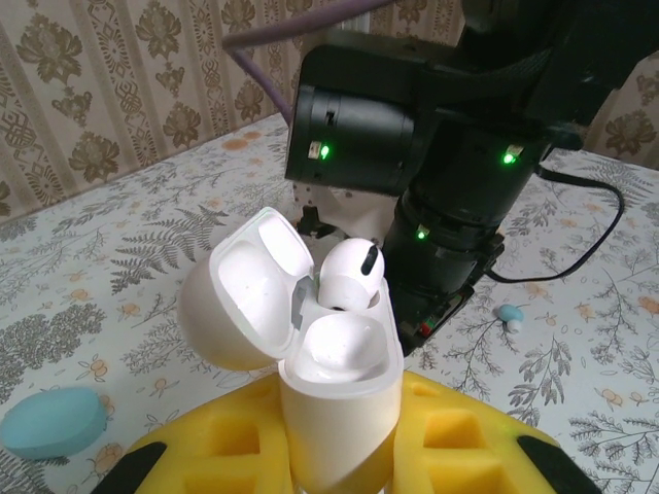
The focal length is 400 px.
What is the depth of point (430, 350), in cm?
33.7
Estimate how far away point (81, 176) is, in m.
0.55
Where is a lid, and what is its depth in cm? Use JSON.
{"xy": [237, 293], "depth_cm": 6.4}
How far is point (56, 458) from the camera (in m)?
0.27
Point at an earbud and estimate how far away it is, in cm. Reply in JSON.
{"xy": [353, 267], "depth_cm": 9.3}
